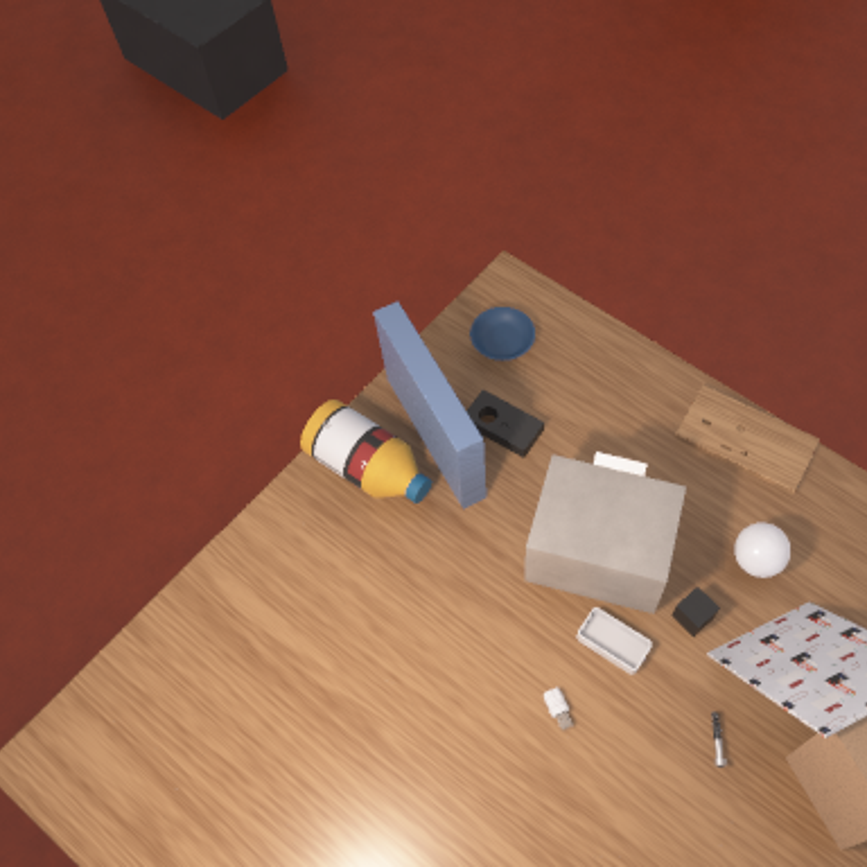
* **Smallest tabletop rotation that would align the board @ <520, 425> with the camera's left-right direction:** 35 deg
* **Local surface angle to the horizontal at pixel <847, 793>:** 90 deg
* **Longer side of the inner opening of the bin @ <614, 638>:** 0.07 meters
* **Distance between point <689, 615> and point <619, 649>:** 0.08 meters
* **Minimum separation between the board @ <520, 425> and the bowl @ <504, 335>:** 0.04 meters
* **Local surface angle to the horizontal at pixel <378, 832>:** 0 deg
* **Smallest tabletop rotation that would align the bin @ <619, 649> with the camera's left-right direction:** 36 deg
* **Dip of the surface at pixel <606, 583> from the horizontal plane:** 90 deg
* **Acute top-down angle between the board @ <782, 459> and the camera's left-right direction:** 32 deg
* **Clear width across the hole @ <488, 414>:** 0.02 meters
